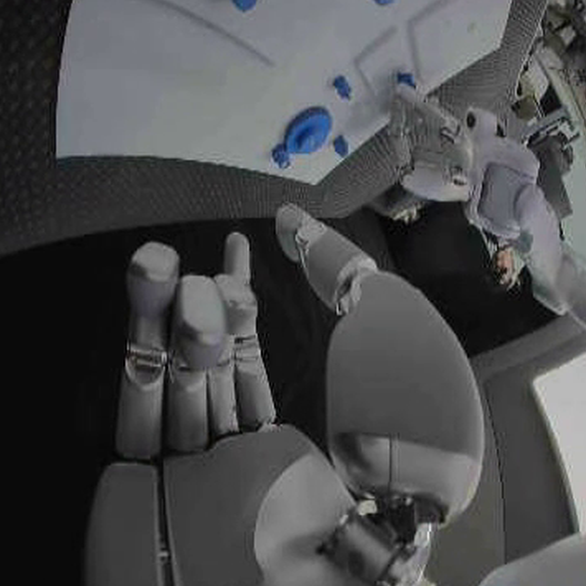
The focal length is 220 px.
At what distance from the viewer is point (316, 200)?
0.505 m

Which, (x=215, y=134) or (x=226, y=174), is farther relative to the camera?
(x=226, y=174)

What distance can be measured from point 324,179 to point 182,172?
0.934 feet

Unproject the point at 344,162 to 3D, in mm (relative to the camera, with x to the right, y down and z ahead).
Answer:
(98, -194, 385)

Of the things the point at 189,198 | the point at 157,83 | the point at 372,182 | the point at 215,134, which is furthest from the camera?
the point at 372,182

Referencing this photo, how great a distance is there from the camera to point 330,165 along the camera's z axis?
36.8cm

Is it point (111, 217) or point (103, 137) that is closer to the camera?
point (103, 137)

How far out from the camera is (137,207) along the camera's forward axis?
0.686 ft

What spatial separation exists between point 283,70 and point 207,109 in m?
0.069

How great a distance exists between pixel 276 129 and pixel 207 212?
150 mm

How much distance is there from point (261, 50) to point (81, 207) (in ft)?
0.656

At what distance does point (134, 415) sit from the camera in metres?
0.069

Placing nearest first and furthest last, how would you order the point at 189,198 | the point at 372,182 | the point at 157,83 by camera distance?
the point at 157,83
the point at 189,198
the point at 372,182

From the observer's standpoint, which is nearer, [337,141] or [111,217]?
[111,217]

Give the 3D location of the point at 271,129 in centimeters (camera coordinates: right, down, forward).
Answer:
(-2.1, -14.3, 21.8)

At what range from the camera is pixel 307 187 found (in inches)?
16.40

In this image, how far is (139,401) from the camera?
0.071 metres

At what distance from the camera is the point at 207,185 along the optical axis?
254 millimetres

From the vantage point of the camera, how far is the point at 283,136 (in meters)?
0.238

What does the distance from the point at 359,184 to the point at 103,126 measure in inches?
21.45

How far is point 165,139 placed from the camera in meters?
0.155

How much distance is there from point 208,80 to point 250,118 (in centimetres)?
6.2

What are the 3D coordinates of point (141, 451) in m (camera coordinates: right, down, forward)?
(-0.060, 0.051, 0.067)
